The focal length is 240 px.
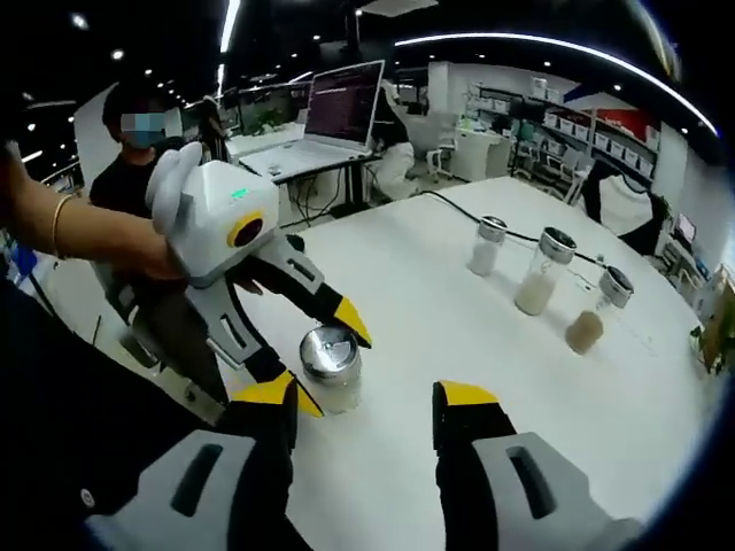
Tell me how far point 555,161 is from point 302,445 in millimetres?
4500

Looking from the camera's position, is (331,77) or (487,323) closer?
(487,323)

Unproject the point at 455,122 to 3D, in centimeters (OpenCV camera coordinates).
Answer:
(114.9, -193.4, 245.3)

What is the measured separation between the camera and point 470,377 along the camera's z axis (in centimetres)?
23.2

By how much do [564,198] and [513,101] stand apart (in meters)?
1.647

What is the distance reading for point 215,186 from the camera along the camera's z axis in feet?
0.336

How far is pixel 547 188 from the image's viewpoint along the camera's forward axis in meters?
2.984

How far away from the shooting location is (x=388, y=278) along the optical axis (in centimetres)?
36.0

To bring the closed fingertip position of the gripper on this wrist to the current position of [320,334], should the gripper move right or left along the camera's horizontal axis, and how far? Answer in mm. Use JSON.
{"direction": "left", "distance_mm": 44}

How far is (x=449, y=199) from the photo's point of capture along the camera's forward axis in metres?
0.609

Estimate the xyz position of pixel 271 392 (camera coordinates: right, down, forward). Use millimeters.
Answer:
(-39, 49, 87)

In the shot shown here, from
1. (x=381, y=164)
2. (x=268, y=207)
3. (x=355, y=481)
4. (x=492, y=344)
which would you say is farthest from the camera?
(x=381, y=164)

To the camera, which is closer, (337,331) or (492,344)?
(337,331)

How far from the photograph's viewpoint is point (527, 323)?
0.930 feet

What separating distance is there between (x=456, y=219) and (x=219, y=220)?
1.662ft

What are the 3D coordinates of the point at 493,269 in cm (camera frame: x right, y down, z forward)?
(22.3, -1.1, 37.7)

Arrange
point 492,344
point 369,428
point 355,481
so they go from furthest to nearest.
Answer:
point 492,344 → point 369,428 → point 355,481

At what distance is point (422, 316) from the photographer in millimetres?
302

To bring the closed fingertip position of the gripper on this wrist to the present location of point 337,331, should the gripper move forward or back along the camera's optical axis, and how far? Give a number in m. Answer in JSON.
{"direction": "forward", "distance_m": 0.053}

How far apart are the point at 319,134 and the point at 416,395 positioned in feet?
2.322

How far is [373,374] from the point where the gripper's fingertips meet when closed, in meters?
0.124

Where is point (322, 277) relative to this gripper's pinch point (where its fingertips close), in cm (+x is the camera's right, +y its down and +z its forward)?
(-4.6, -5.4, 7.0)

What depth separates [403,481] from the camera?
15.1 centimetres

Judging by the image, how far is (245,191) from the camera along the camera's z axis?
11.2cm

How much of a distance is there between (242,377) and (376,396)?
149mm

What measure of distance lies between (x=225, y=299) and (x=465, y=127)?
147.38 inches

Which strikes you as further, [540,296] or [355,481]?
[540,296]
